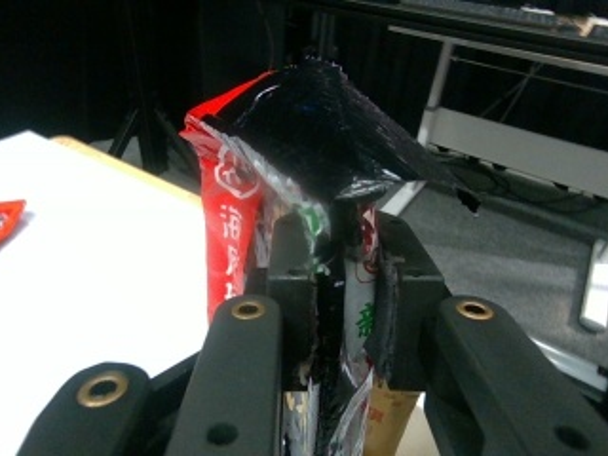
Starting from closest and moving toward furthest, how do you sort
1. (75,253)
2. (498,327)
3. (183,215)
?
(498,327), (75,253), (183,215)

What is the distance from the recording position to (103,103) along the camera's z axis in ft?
5.119

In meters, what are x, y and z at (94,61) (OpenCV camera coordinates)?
(-0.751, -0.595, 1.451)

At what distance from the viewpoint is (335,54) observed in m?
1.520

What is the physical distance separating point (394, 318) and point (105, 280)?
0.427m

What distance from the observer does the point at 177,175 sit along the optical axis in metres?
1.764

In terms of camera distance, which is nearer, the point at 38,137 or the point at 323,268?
the point at 323,268

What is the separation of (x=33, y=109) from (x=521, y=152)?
65.94 inches

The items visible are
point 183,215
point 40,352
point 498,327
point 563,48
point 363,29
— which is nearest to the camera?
point 498,327

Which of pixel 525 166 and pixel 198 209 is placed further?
pixel 525 166

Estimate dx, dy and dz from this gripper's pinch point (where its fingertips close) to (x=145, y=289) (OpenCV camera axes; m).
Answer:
(-0.173, 0.059, 0.317)

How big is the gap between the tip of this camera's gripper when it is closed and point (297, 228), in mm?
22

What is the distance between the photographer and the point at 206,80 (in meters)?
1.476

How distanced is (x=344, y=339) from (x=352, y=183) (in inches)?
1.27

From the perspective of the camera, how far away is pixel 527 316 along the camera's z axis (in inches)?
51.62

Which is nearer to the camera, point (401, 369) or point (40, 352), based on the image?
point (401, 369)

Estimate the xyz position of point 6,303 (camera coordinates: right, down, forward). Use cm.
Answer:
(-29.5, 7.5, 40.1)

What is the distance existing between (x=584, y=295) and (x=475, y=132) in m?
0.671

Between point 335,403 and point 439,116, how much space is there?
5.417 ft

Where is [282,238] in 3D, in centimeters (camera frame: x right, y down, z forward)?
(-0.5, 0.2, 9.0)

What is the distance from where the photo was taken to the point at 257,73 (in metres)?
1.532

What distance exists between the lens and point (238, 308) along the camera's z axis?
0.072 m

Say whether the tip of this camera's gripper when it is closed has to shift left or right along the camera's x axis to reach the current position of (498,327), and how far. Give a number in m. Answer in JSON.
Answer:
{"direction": "right", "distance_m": 0.025}

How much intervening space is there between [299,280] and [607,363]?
1466 millimetres

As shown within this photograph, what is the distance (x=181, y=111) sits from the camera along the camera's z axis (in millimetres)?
1612

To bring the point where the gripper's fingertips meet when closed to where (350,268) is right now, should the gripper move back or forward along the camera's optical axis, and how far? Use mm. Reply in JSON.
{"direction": "back", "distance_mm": 28}

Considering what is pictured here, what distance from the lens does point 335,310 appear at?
0.274 ft
